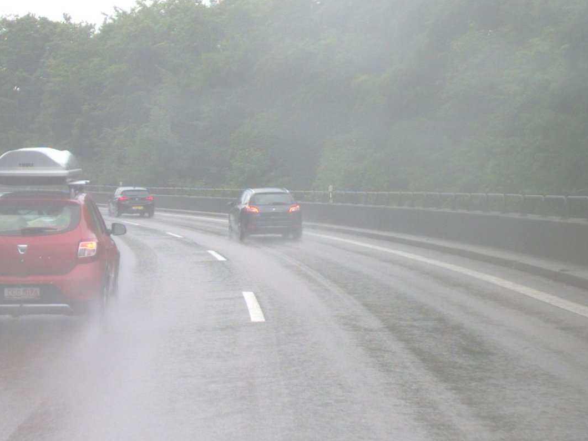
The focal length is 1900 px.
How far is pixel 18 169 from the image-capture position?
1891 cm

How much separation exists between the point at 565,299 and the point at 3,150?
363 inches

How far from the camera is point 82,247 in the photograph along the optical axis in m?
18.9

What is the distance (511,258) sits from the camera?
35516 mm

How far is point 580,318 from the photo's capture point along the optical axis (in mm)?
22019

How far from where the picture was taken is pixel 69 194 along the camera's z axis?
19.4 metres

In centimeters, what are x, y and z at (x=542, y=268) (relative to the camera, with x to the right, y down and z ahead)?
(415, 79, 3187)

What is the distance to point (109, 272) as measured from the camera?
18838mm

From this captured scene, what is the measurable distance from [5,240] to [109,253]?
1.03 m

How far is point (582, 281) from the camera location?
28.6m

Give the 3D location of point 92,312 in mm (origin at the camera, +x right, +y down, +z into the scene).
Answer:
(-1987, 896, 18728)

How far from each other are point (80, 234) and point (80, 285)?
51cm

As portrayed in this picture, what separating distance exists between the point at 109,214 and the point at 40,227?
4.94 ft

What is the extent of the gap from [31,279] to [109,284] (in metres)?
0.77

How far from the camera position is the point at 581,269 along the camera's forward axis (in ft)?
96.5

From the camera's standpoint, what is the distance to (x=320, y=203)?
5263 centimetres

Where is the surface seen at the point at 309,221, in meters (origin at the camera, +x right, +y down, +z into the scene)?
(0.42, 0.03, 52.34)
